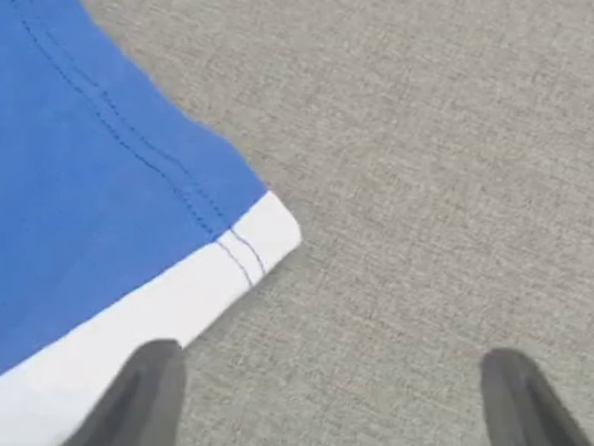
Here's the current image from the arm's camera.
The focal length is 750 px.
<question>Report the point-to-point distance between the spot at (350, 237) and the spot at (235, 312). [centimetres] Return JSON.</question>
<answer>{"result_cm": 3.9}</answer>
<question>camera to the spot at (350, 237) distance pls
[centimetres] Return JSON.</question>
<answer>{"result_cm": 21.2}</answer>
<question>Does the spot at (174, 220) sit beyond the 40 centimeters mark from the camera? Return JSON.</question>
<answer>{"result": false}</answer>
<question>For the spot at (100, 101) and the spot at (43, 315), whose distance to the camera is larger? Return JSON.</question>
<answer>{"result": "spot at (100, 101)"}</answer>
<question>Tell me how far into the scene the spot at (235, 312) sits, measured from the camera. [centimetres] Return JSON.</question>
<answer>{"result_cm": 19.8}</answer>
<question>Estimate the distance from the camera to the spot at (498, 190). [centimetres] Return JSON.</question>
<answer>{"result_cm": 22.6}</answer>
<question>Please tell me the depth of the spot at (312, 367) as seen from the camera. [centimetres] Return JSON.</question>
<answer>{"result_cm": 19.2}</answer>
